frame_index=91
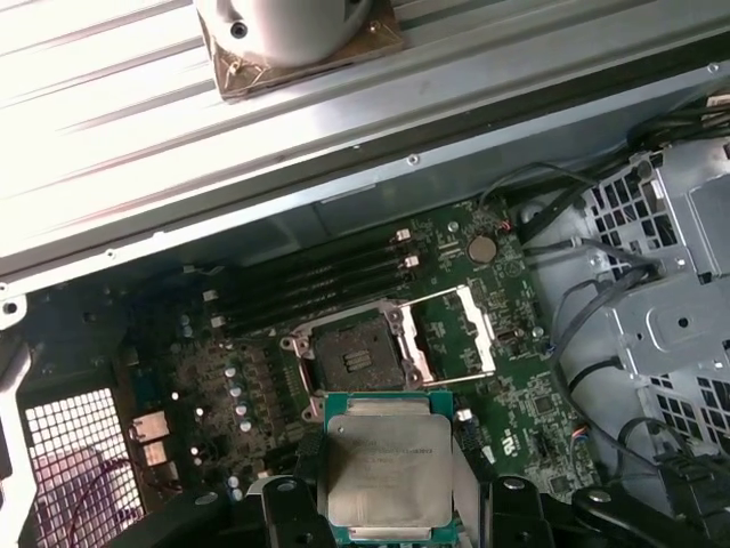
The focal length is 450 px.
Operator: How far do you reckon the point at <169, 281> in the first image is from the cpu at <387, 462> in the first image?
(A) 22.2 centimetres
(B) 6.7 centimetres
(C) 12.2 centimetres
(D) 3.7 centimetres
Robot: A
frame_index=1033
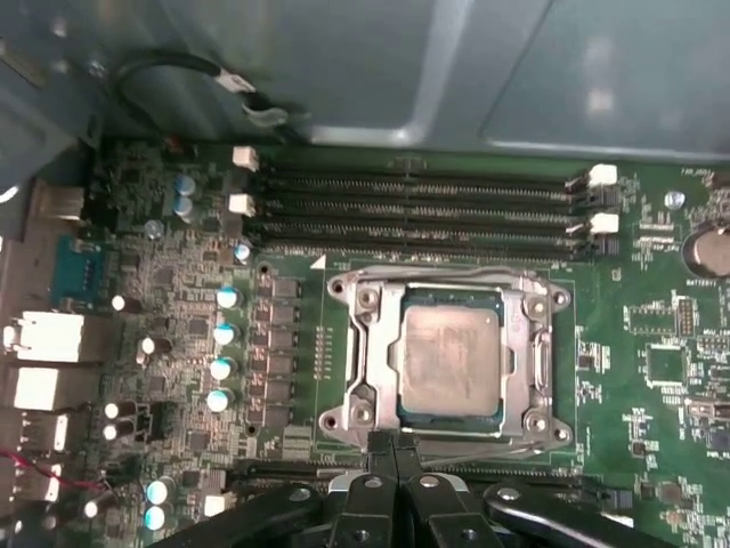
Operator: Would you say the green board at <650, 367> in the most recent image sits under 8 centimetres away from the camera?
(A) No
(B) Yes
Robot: A
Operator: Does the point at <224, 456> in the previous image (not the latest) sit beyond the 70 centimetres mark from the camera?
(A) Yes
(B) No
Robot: B
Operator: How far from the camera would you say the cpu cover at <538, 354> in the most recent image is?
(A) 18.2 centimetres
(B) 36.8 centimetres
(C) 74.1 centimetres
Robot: A
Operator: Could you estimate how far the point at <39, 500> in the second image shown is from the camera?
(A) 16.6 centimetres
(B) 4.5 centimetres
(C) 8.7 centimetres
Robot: A
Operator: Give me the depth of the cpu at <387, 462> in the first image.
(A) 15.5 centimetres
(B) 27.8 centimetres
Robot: A
